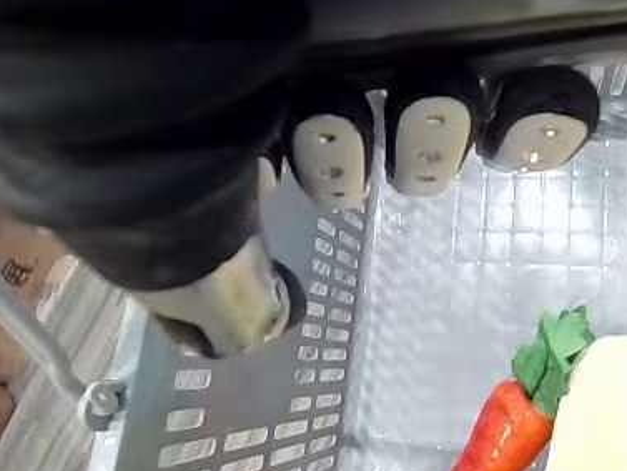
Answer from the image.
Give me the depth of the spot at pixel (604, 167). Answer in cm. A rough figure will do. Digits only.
30
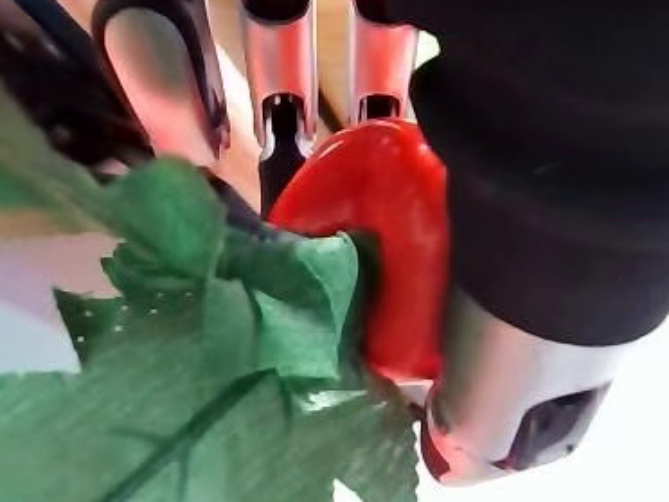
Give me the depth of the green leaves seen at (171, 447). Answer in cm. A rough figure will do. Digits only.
9
